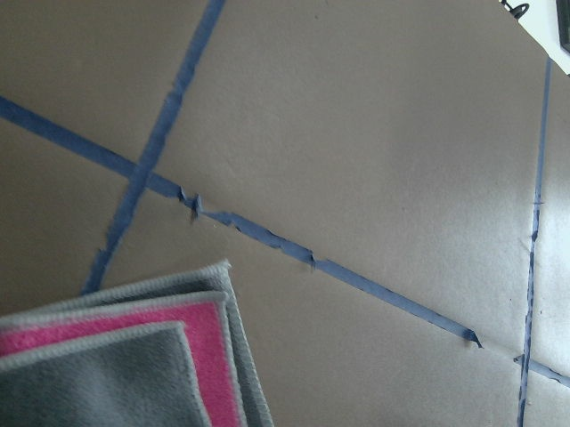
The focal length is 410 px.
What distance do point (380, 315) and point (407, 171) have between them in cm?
13.0

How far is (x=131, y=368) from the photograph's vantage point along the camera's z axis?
0.221m

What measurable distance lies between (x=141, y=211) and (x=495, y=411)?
354mm

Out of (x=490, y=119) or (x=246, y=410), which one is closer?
(x=246, y=410)

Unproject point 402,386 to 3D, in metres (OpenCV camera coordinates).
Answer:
(0.090, 0.132, 0.321)

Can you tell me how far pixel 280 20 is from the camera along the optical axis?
1.051 ft

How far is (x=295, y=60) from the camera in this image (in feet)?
1.054

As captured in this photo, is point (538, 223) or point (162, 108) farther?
point (538, 223)

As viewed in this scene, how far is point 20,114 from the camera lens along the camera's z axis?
21.5cm

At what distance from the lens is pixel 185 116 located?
0.265 metres

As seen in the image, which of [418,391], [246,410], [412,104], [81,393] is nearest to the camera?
[81,393]

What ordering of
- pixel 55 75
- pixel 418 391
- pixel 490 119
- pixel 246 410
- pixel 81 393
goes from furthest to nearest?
pixel 490 119
pixel 418 391
pixel 246 410
pixel 55 75
pixel 81 393

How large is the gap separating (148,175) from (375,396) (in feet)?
0.736

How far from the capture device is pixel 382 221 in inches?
13.40

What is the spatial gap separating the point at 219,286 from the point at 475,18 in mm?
433

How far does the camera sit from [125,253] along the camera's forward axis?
0.759ft

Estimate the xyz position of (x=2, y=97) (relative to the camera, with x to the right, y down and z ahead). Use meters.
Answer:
(-0.146, -0.061, 0.212)

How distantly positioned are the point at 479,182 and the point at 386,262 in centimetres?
16.2

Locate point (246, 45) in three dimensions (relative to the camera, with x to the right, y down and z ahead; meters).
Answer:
(-0.028, -0.123, 0.299)

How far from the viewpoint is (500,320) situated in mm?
401

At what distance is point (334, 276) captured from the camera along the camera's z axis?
305 millimetres

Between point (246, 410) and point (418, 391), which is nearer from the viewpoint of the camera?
point (246, 410)

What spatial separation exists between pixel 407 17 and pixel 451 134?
123 millimetres
